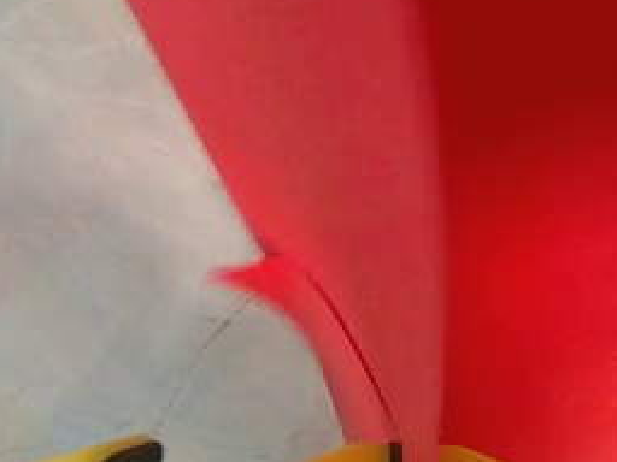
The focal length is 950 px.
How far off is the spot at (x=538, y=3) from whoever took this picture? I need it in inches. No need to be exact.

Approx. 4in

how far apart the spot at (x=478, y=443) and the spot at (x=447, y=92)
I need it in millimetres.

Approx. 59mm

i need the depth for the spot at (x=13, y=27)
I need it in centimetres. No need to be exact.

Approx. 16cm

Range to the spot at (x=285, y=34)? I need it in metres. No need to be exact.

Approx. 0.12m

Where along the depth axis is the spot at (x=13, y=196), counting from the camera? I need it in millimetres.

Approx. 191mm

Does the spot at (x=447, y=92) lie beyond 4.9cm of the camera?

Yes

